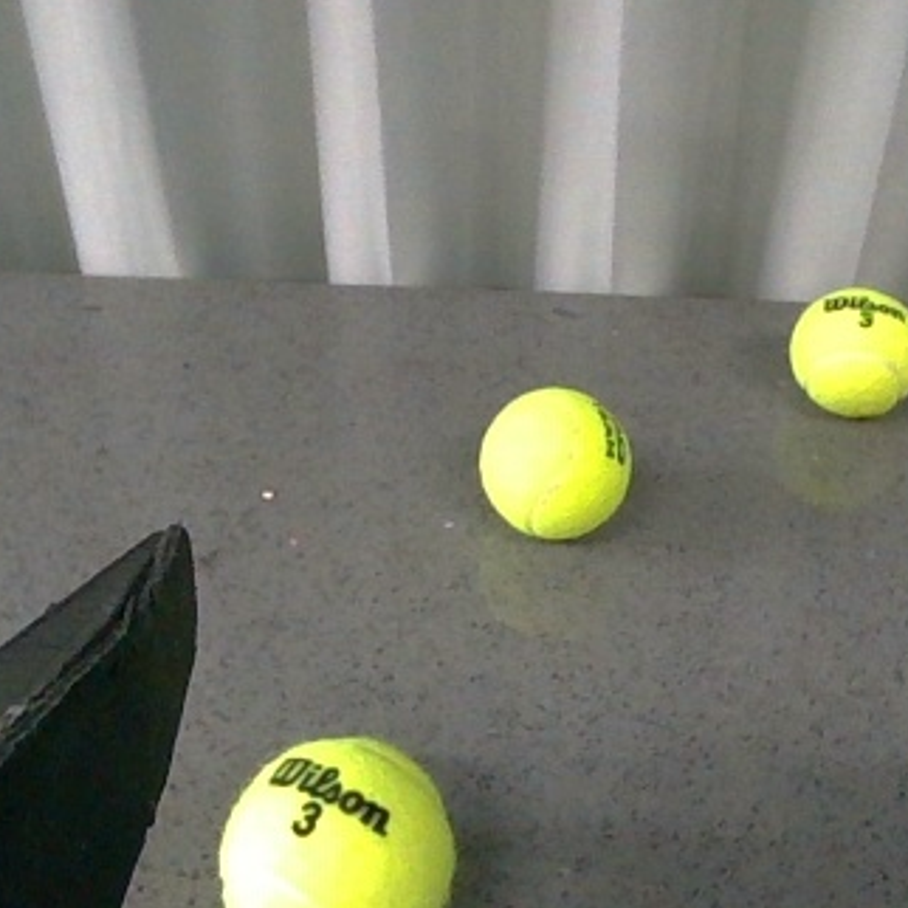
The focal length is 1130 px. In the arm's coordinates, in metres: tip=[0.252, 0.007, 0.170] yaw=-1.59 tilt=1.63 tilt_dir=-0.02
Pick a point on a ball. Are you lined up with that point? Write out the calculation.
Ball: pixel (339, 847)
Going straight down, the gripper lands: below the picture
Gap right in the picture ≈ -0.059 m
Gap up in the picture ≈ 0.131 m
Picture right, in the arm's axes = (cos(yaw), sin(yaw)) = (cos(-1.59), sin(-1.59)) = (-0.019, -1.000)
Picture up, in the arm's axes = (-sin(yaw), cos(yaw)) = (1.000, -0.019)
Move = gap right × picture right + gap up × picture up = -0.059 × (-0.019, -1.000) + 0.131 × (1.000, -0.019) = (0.132, 0.057) m
Target = tip + move = (0.252, 0.007) + (0.132, 0.057) = (0.384, 0.064) m
Distance to move = √(0.132² + 0.057²) = 0.144 m
Lined up (within 0.02 m)? 0.144 ≥ 0.02, so no
